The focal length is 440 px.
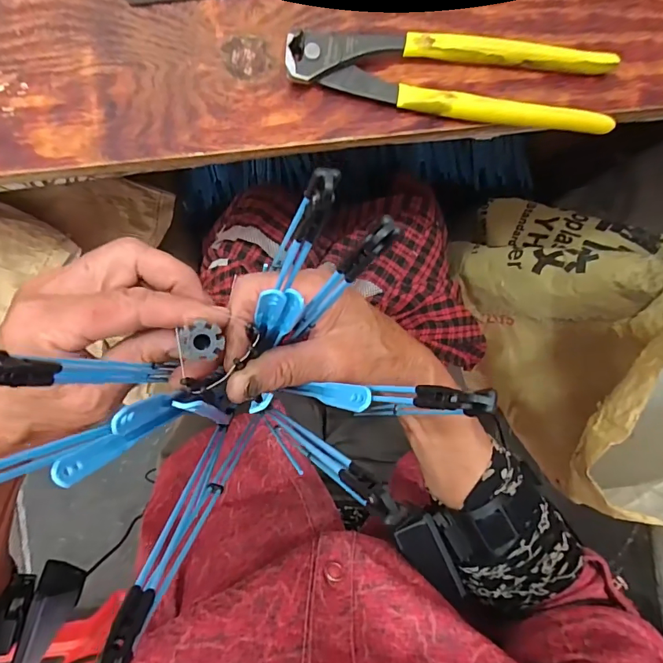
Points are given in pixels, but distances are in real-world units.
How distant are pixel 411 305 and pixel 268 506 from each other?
0.797ft

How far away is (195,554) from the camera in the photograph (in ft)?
1.241

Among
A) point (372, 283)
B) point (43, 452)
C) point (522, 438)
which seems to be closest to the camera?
point (43, 452)

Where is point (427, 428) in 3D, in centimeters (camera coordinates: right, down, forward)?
(6.5, 6.6, 29.5)

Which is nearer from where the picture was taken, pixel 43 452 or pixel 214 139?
pixel 43 452

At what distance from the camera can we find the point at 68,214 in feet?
1.860

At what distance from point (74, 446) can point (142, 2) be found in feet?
0.887

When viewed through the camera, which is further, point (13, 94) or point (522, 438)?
point (522, 438)

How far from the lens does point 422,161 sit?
34.08 inches

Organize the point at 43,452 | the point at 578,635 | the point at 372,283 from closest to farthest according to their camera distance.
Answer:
the point at 43,452 → the point at 578,635 → the point at 372,283

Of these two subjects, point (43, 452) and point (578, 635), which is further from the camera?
point (578, 635)

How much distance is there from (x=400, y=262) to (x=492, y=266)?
0.837ft

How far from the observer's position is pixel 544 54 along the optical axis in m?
0.267

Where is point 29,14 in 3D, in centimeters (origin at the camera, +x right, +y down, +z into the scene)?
(-18.8, -19.7, 27.1)

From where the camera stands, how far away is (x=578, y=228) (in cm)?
69.7

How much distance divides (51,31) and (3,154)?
8.2 centimetres

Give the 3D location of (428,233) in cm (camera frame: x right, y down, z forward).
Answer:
(11.4, -11.5, 51.2)

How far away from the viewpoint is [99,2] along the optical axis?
0.273 meters

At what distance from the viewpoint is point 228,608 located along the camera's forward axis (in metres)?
0.239

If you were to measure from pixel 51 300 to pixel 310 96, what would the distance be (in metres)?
0.192

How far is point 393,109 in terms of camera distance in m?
0.277

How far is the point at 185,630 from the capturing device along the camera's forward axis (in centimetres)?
22.5

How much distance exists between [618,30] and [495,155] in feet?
1.905
